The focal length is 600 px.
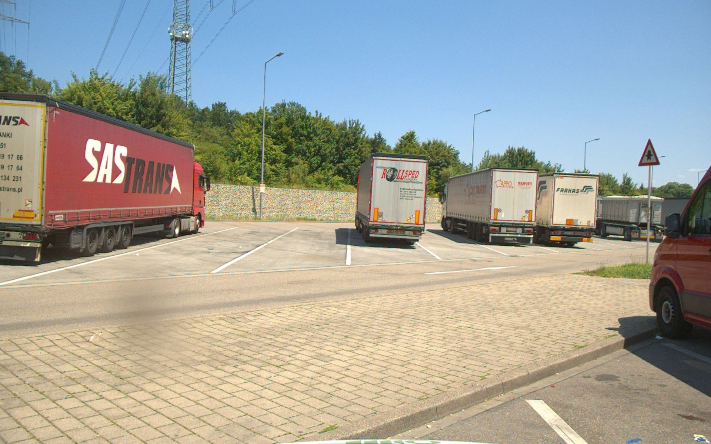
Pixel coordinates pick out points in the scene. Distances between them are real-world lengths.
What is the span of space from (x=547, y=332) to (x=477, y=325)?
910 mm

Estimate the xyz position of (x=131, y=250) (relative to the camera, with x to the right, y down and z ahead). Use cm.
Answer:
(-765, 102, 1986)

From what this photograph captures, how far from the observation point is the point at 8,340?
605 cm

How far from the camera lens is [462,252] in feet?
85.2

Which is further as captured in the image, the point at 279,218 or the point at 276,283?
the point at 279,218

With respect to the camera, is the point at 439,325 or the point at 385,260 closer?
the point at 439,325

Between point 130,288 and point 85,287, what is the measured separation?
0.91 meters

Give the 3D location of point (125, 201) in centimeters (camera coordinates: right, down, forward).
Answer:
(-781, -53, 1980)

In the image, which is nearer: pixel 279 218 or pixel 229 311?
pixel 229 311

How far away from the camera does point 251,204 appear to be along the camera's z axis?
158ft

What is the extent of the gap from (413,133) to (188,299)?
61.6 m

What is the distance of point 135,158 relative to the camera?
67.1ft

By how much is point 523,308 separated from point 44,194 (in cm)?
1162

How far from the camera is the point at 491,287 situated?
1198cm

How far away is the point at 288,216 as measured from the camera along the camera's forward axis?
50532mm

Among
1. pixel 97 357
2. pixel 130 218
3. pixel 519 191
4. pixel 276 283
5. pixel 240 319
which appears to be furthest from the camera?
pixel 519 191

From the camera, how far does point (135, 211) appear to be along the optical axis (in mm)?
20723

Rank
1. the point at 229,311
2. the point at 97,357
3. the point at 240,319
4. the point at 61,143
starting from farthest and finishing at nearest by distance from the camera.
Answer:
the point at 61,143 → the point at 229,311 → the point at 240,319 → the point at 97,357

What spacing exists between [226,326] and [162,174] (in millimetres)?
17488

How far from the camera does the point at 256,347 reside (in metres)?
6.34

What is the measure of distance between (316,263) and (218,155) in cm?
3254

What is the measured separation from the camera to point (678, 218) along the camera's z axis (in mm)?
7851

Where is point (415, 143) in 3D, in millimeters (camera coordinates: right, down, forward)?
(6420, -8433, 70649)
